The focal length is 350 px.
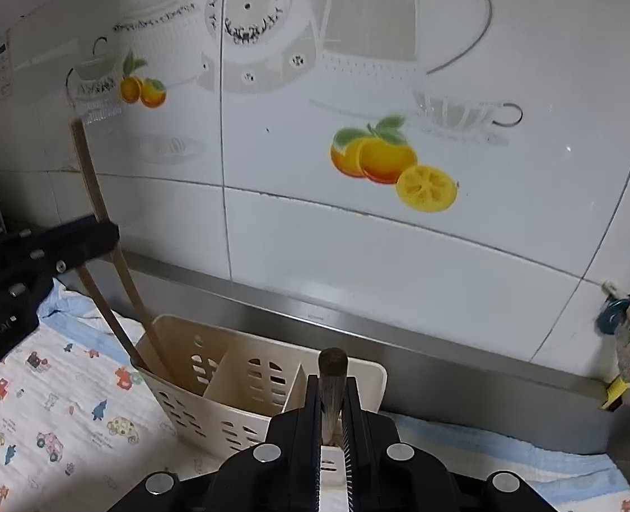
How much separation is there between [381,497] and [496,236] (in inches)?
9.29

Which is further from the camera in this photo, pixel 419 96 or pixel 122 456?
pixel 122 456

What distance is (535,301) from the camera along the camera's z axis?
0.854 ft

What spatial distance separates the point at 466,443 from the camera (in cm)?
32.1

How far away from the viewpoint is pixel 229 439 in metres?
0.256

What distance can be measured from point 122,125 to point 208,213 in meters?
0.141

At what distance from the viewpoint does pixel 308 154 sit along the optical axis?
0.267 metres

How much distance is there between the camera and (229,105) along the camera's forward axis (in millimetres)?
265

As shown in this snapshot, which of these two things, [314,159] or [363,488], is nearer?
[363,488]

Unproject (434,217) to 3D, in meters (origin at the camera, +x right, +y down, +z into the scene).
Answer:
(0.093, -0.032, 0.259)

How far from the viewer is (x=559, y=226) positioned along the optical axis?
221mm

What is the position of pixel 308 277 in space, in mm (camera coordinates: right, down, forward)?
(-7, 20, 334)

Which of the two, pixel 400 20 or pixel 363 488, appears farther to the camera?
pixel 400 20

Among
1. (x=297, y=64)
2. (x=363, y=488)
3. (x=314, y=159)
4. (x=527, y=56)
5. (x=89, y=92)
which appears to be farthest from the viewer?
(x=89, y=92)

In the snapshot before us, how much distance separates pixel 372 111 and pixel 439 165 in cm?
6.2

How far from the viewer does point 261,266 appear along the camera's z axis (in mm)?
347

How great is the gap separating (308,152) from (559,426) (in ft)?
1.303

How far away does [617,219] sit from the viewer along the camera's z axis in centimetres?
19.4

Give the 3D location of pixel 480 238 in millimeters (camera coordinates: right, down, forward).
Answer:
(131, -17, 253)

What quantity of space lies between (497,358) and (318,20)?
336 mm

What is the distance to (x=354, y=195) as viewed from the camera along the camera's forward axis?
0.274 meters

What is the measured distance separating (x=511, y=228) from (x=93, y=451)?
1.554 feet

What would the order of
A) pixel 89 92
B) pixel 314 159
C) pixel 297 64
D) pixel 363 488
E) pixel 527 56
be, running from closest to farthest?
1. pixel 363 488
2. pixel 527 56
3. pixel 297 64
4. pixel 314 159
5. pixel 89 92
